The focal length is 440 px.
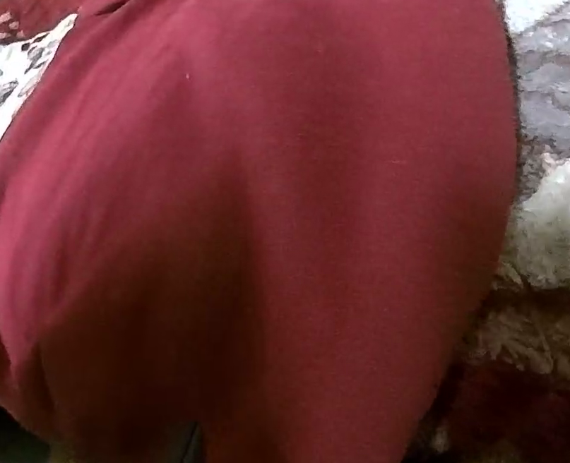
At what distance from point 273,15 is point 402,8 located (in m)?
0.062

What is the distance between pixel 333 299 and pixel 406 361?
2.9 cm

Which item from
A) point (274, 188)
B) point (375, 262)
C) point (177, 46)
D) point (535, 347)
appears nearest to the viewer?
point (535, 347)

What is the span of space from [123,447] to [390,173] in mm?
147

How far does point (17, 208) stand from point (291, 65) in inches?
7.48

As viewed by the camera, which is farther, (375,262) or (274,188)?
(274,188)

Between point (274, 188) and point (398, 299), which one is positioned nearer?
point (398, 299)

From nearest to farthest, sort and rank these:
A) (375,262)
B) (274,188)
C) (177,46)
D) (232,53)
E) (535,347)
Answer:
(535,347) < (375,262) < (274,188) < (232,53) < (177,46)

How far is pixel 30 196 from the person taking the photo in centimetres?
23.5

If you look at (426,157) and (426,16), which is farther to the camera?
(426,16)

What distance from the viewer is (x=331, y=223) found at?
5.36 inches

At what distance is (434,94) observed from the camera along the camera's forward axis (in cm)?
13.5

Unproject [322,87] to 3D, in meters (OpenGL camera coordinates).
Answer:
(0.014, 0.055, -0.158)

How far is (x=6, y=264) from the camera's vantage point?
0.224m

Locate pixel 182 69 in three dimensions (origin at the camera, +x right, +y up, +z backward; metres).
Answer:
(-0.049, 0.082, -0.203)

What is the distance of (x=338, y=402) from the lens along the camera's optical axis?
11.2 centimetres

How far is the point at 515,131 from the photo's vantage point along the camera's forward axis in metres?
0.122

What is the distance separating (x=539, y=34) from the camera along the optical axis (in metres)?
0.139

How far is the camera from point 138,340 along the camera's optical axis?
0.157m

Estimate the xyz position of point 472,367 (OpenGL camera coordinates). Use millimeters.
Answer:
(50, -34, -104)

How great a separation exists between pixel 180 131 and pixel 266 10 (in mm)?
76

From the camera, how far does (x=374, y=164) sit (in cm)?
13.7

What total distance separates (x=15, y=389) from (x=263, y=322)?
16.2 cm
